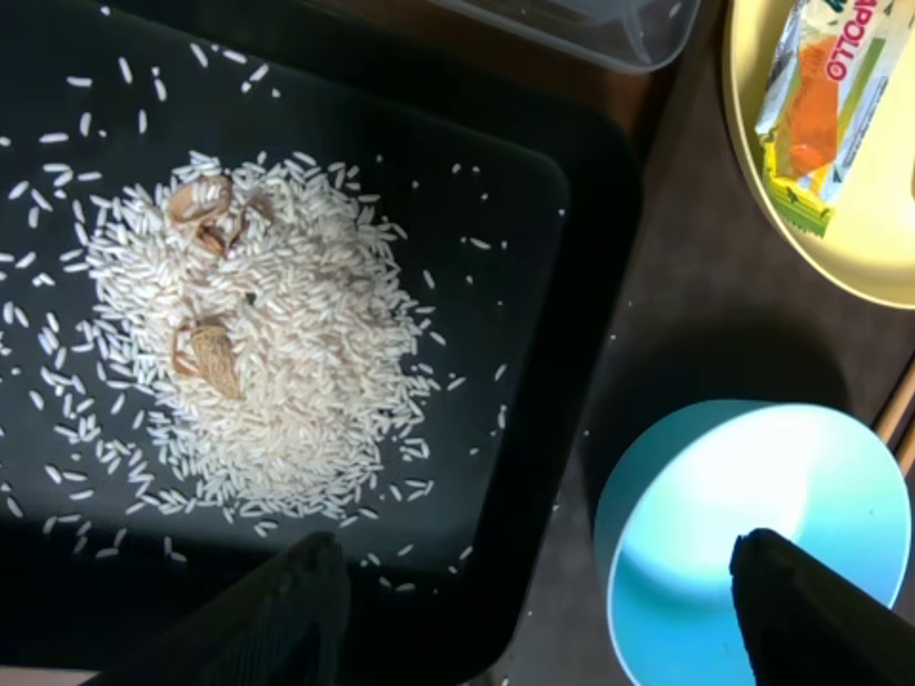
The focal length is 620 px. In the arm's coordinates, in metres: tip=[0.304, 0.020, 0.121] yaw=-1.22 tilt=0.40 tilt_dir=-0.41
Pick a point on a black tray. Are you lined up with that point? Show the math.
Black tray: pixel (39, 608)
Where the gripper would land: (431, 379)
Error right in the picture ~ -0.117 m
Error up in the picture ~ -0.058 m
Picture right, in the arm's axes = (cos(yaw), sin(yaw)) = (cos(-1.22), sin(-1.22)) = (0.344, -0.939)
Picture up, in the arm's axes = (-sin(yaw), cos(yaw)) = (0.939, 0.344)
Move = error right * picture right + error up * picture up = -0.117 * (0.344, -0.939) + (-0.058) * (0.939, 0.344) = (-0.095, 0.090) m
Target = tip + move = (0.304, 0.020) + (-0.095, 0.090) = (0.209, 0.110) m
Distance to move = sqrt((-0.095)**2 + 0.090**2) = 0.131 m
Lined up (within 0.02 m)? 0.131 >= 0.02, so no
